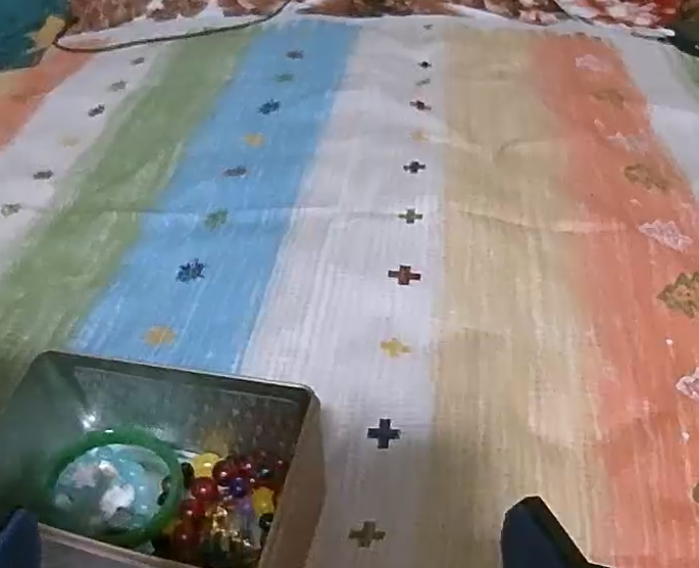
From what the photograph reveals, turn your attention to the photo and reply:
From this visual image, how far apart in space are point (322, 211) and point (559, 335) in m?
0.185

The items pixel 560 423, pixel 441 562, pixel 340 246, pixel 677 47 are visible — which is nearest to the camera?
pixel 441 562

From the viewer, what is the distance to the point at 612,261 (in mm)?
390

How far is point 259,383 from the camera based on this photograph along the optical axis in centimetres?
25.8

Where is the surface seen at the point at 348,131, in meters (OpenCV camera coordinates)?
(0.001, -0.130, 0.524)

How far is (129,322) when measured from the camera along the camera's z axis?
1.234 feet

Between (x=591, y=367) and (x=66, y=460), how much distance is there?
11.28 inches

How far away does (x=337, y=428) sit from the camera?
311mm

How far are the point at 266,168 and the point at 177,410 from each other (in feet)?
0.850

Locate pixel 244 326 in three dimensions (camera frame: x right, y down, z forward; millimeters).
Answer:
(-62, 25, 368)

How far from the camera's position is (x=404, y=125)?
52.9cm

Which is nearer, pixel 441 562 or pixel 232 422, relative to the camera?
pixel 441 562

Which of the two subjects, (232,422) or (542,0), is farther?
(542,0)

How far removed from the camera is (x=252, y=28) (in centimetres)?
73.6

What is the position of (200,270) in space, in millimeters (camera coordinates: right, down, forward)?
(-98, -10, 408)

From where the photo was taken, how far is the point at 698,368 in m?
0.327

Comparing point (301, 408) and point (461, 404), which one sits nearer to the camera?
point (301, 408)

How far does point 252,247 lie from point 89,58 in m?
0.478

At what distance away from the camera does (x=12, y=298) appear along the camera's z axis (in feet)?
1.286

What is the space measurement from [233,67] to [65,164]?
218 mm

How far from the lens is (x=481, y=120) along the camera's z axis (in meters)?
0.532

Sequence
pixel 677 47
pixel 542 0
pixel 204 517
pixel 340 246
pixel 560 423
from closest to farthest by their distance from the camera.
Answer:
pixel 204 517
pixel 560 423
pixel 340 246
pixel 677 47
pixel 542 0

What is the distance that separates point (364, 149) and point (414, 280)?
0.160 m
